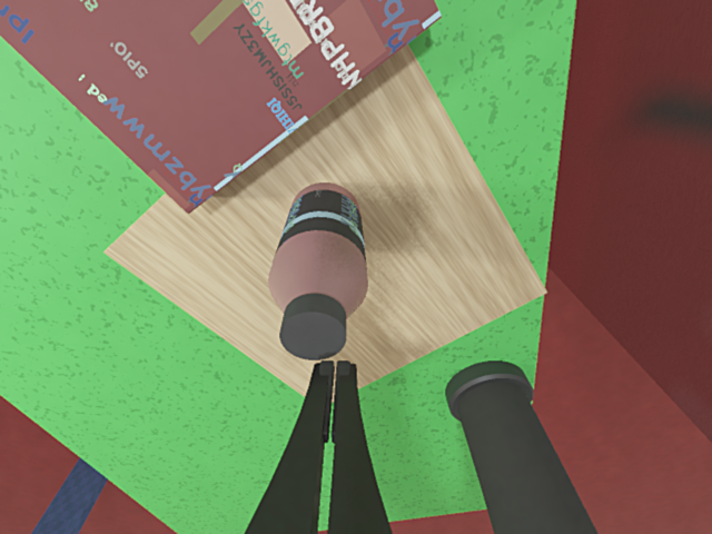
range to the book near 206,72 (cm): 17.7
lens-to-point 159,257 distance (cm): 27.4
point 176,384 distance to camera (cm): 35.9
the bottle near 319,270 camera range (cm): 16.2
